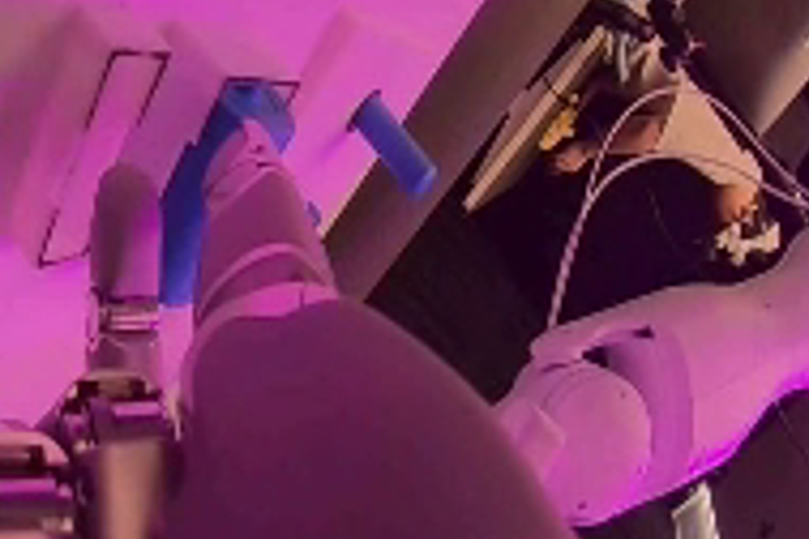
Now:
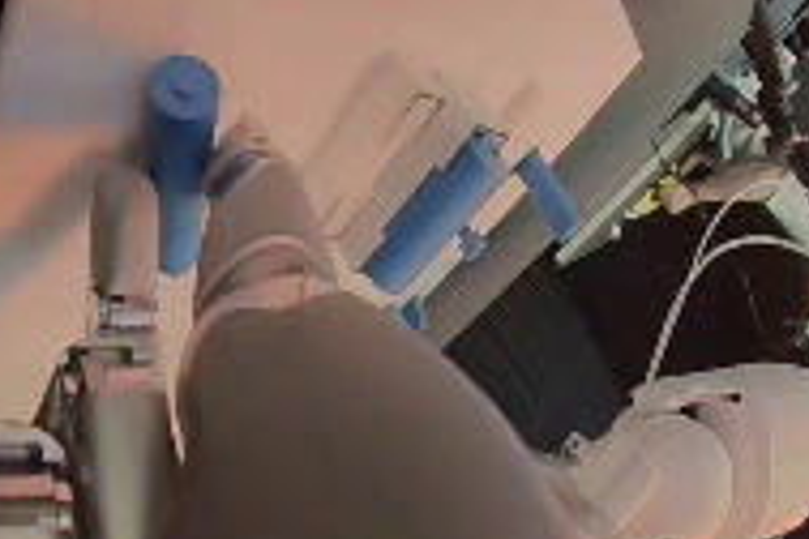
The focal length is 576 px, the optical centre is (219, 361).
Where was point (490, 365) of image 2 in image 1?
[409, 325]
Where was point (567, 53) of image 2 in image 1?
out of view
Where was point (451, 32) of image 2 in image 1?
out of view
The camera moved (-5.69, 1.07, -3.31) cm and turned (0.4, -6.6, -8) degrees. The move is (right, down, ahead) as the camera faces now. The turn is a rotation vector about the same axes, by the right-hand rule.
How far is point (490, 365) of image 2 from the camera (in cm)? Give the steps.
Same point in image 1: (409, 325)
Lens distortion: too large to triangulate
Estimated depth ≈ 180.5 cm
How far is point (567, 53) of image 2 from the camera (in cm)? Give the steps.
Same point in image 1: out of view, so can't triangulate
Estimated depth ≈ 21.3 cm
